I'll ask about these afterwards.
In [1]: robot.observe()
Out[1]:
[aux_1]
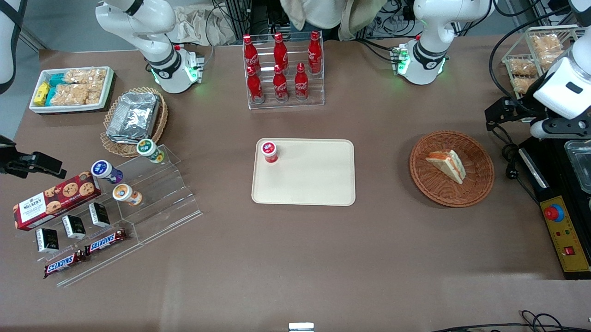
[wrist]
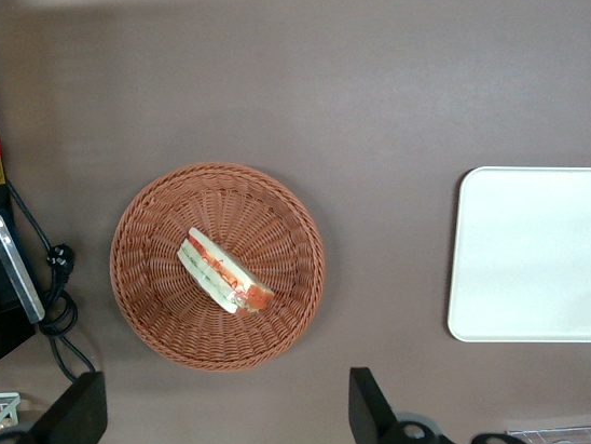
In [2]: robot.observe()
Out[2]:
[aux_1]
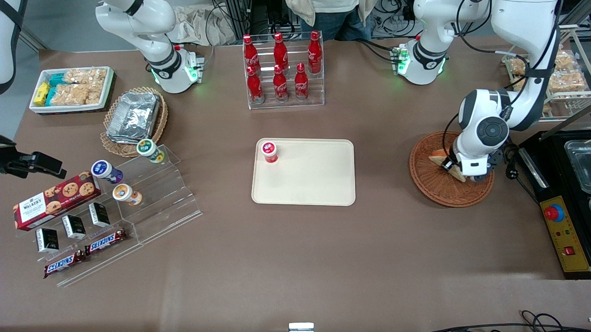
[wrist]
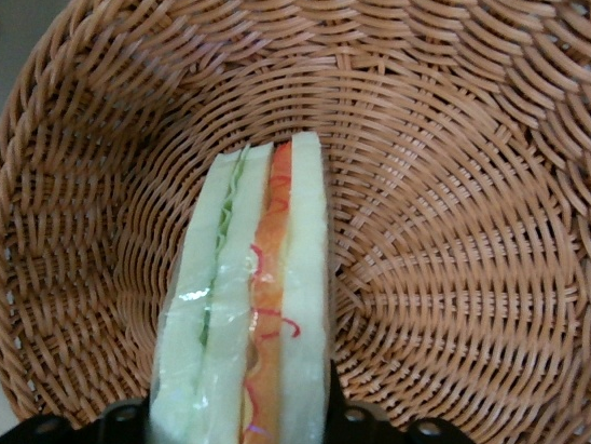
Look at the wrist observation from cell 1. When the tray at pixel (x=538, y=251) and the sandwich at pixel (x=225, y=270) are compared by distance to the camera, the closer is the sandwich.
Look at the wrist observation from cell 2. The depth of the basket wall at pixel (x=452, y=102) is 17 centimetres.
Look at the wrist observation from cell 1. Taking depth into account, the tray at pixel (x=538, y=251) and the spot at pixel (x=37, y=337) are 77 centimetres apart.
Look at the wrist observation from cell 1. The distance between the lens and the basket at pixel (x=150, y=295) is 60 centimetres.
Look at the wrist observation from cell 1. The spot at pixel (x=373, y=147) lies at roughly 60 centimetres from the camera.
